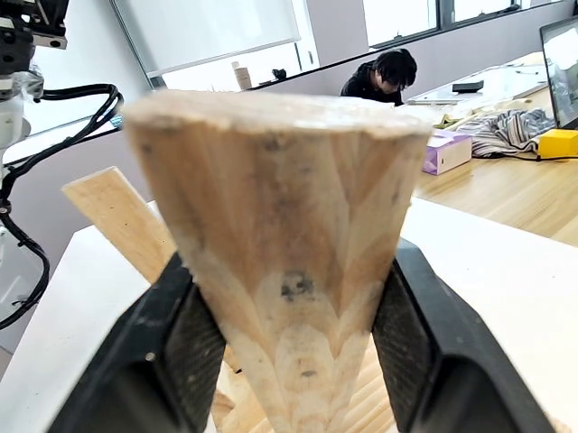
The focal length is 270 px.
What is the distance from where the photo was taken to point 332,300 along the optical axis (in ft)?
0.206

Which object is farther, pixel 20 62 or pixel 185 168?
pixel 20 62

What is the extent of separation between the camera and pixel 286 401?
91mm

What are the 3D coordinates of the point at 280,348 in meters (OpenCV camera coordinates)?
(-0.004, 0.032, 0.072)

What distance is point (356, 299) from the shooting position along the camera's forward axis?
0.211 ft

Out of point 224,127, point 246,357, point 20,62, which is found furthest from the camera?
point 20,62

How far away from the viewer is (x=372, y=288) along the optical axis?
0.211 ft

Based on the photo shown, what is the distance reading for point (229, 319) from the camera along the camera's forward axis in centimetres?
6.6

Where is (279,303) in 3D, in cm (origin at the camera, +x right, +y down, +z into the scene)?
(-0.3, 1.7, 6.2)

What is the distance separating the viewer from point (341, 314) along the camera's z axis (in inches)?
2.59

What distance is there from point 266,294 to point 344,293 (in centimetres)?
1.8

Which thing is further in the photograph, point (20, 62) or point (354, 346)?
point (20, 62)

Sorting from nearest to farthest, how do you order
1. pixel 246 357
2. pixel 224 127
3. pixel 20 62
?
pixel 224 127 < pixel 246 357 < pixel 20 62

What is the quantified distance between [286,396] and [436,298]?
0.060m

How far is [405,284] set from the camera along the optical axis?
60 mm

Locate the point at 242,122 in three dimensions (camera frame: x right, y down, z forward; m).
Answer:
(-0.009, -0.018, 0.046)

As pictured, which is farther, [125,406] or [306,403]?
[306,403]

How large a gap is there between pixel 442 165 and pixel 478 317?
574mm

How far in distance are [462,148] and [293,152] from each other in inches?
25.07

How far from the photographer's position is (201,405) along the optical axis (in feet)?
0.213

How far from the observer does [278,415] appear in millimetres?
98

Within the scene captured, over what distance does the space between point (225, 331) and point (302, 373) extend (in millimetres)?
28
